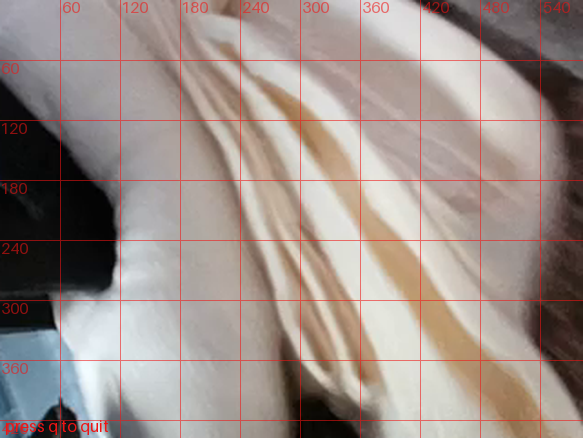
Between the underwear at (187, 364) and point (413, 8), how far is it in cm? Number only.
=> 5.5
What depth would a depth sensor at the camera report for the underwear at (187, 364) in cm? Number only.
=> 8.4
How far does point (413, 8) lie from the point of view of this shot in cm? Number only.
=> 6.9
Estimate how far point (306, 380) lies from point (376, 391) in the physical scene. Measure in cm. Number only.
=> 1.2
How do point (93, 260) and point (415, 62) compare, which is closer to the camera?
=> point (415, 62)
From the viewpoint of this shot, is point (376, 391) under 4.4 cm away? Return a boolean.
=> false
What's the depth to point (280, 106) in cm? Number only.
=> 8.3
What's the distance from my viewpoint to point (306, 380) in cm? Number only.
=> 8.9
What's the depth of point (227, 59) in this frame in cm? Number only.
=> 8.9
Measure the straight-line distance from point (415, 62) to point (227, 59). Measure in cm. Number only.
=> 3.1
